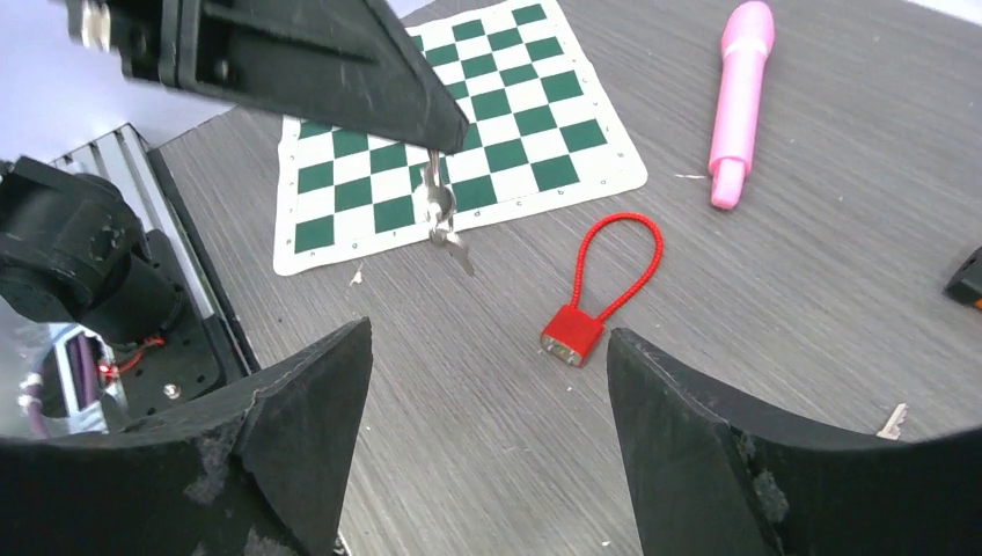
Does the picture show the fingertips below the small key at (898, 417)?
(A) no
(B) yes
A
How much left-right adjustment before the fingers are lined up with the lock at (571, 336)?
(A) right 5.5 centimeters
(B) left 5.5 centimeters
A
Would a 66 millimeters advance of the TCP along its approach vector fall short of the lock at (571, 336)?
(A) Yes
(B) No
A
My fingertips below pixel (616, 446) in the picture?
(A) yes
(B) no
B
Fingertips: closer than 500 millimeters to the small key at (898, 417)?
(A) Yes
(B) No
A
